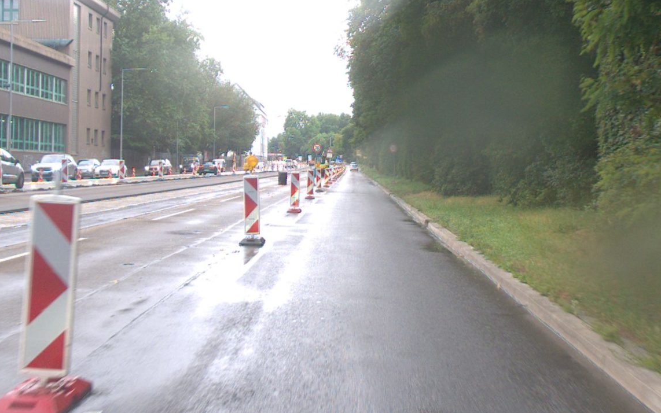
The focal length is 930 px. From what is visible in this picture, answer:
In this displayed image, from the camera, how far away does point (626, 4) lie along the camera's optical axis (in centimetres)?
1221

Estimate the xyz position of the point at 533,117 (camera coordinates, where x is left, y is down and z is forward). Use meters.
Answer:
(-4.93, -2.06, 22.48)

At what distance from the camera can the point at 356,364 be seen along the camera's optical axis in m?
7.37

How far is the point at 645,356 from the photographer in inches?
274

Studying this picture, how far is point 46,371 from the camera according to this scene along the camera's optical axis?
19.6 feet

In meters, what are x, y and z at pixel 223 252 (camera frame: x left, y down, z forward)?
(1.86, 0.76, 16.52)

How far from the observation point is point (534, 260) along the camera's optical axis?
13447 mm

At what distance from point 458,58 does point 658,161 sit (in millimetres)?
30260

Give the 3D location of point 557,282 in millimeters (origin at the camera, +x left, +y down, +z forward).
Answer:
(-2637, 839, 10775)

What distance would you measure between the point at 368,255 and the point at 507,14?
27.3 ft

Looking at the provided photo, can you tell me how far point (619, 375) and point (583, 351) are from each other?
835mm

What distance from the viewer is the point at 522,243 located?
1577 centimetres

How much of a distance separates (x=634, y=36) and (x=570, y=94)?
9.23 m

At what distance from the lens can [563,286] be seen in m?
10.2

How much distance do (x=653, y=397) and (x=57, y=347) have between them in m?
3.90

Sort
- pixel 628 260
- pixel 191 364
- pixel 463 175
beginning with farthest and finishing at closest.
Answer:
pixel 463 175 → pixel 628 260 → pixel 191 364

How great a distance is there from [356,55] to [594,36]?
170ft

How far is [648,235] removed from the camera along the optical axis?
13112 millimetres

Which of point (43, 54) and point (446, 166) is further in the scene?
point (43, 54)

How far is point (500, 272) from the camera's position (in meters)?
12.9

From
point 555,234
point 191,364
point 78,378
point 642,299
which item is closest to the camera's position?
point 78,378

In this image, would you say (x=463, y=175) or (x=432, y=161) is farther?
(x=432, y=161)

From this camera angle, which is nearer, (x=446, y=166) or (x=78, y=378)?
(x=78, y=378)
